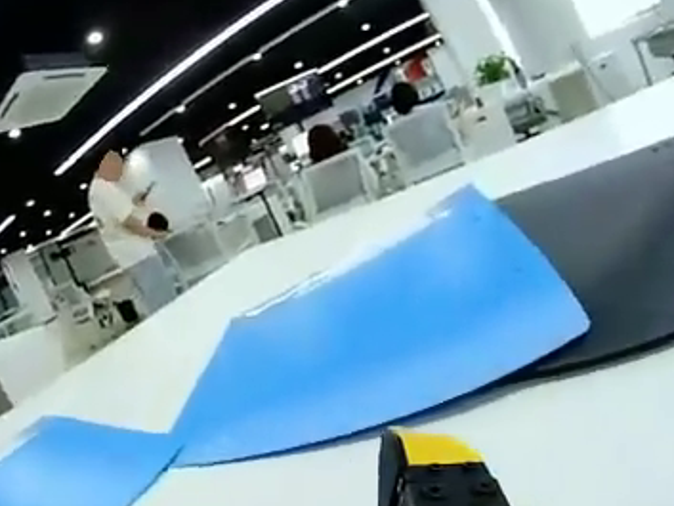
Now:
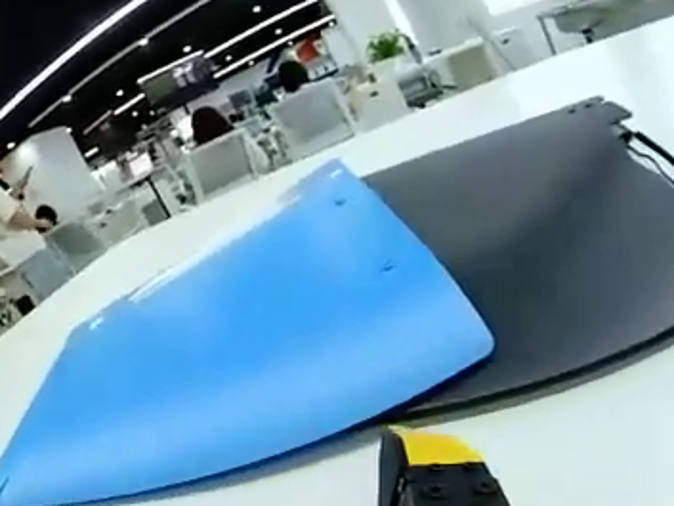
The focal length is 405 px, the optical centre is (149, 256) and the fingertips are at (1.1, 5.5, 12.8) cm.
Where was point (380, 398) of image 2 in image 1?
[507, 363]
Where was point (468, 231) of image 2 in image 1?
[578, 246]
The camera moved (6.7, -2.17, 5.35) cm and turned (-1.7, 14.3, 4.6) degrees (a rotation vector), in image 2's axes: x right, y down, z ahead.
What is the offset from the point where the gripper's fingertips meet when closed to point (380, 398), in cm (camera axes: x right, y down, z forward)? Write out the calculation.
Match in image 1: (507, 363)
Lens distortion: large, but it has little effect on this depth
Without the rotation = (507, 363) rotated by (1.7, -14.3, -4.6) degrees = (361, 314)
Disparity in y = 314 − 398 = -84 px
Pixels from centre = 314 − 256 = 58 px
Depth = (focal length × move down − pixels from centre × move ahead) ÷ disparity = (405 × (-2.17) − 58 × 5.35) ÷ (-84) = (-878.85 − 310.3) ÷ (-84) = -1189.15 ÷ (-84) = 14.2 cm
Right of the camera ≈ 9.6 cm
Down from the camera ≈ 5.9 cm
From the fingertips = (right, down, depth) − fingertips = (9.6, 5.9, 14.2) − (1.1, 5.5, 12.8) = (8.5, 0.4, 1.4) cm
Between the fingers? no
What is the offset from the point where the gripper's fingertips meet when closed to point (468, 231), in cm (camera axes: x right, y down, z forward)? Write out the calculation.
Match in image 1: (578, 246)
Lens distortion: too large to triangulate
Depth by eye ≈ 18.9 cm
Right of the camera ≈ 19.2 cm
Down from the camera ≈ -1.5 cm
From the fingertips = (right, down, depth) − fingertips = (19.2, -1.5, 18.9) − (1.1, 5.5, 12.8) = (18.1, -7.0, 6.1) cm
Between the fingers? no
